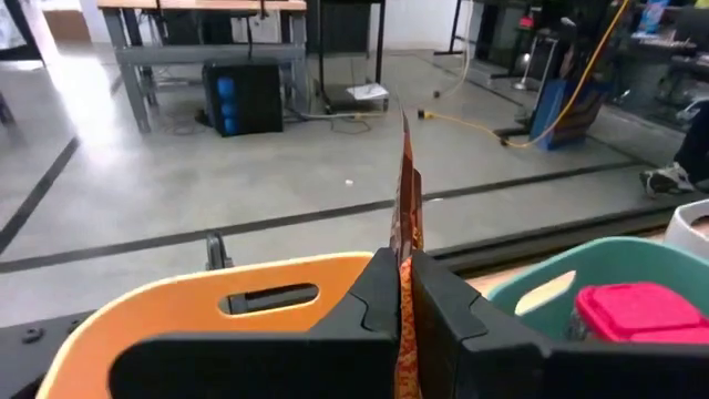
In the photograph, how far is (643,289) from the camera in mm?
158

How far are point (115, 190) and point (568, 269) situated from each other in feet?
7.419

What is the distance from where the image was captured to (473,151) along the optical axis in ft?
8.002

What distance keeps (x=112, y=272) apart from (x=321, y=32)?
228.4cm

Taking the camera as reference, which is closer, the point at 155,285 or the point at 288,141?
the point at 155,285

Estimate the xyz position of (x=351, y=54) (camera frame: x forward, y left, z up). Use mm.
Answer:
(3885, 69, 1607)

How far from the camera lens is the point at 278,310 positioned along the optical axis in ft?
0.582

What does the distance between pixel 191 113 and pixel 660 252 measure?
10.270ft

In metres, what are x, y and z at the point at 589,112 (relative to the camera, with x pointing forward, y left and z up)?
(2.512, -1.637, 0.639)

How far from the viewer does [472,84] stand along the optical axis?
149.52 inches

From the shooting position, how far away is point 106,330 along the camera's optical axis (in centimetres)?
14.7

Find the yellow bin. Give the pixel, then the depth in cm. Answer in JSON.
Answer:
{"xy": [211, 310], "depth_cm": 17.0}

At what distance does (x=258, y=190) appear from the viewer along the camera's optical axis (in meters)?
1.972

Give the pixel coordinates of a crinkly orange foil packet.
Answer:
(404,211)

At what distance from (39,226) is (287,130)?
1.524 m

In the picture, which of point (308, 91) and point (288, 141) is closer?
point (288, 141)

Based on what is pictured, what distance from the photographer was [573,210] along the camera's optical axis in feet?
6.166

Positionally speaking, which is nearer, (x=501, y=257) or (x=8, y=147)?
(x=501, y=257)

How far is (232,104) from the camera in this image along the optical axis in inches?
94.70
